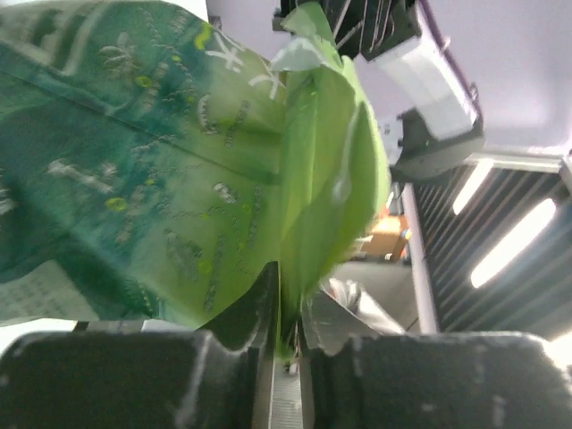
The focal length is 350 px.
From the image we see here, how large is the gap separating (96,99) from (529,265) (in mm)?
2939

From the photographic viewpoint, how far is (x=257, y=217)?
0.165m

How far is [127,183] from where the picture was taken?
0.153 metres

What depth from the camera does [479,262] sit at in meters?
2.874

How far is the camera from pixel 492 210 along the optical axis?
2.711 meters

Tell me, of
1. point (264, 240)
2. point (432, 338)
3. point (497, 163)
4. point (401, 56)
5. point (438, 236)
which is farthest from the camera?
point (438, 236)

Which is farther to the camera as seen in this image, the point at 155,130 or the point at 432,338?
the point at 155,130

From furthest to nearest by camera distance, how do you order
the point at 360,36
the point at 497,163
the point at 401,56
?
the point at 497,163 > the point at 401,56 > the point at 360,36

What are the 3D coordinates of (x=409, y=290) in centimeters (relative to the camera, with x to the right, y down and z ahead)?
(129.2, 77.5, 372.6)

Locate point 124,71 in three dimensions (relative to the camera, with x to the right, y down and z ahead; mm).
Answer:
(-77, -69, 163)

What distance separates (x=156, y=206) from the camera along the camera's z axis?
0.154 metres

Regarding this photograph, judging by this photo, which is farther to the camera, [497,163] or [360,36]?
[497,163]

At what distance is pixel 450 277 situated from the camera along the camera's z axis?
3.241 m

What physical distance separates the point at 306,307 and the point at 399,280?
372.8 cm

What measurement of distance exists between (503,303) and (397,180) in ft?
8.901

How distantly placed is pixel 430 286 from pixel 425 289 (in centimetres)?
6.2

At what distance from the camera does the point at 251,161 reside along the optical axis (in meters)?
0.176

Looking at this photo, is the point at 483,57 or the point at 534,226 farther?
the point at 534,226

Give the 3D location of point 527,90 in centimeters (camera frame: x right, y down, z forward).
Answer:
(60.2, -32.0, 87.1)

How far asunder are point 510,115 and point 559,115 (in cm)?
13.7

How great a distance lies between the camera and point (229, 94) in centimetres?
17.5

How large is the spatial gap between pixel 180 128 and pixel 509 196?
114.32 inches

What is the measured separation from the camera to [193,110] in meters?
0.171
